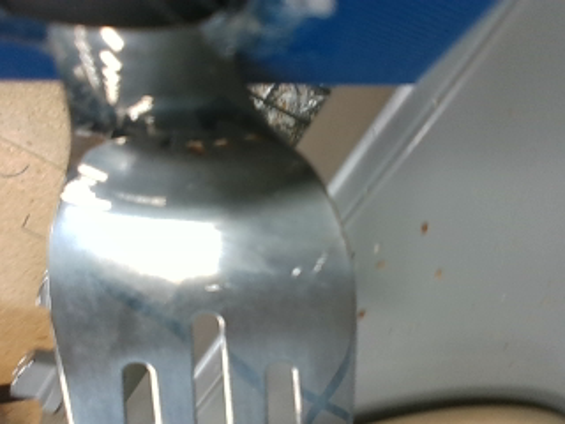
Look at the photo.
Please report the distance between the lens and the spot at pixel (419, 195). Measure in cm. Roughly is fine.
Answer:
14 centimetres
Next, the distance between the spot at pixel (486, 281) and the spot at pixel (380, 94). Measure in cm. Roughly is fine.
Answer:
7 centimetres
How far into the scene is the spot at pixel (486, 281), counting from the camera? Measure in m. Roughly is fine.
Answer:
0.16 metres
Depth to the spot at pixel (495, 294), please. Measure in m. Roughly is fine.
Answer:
0.16 metres
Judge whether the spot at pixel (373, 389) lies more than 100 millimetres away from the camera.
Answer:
Yes
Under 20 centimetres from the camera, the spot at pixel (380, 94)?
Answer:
Yes
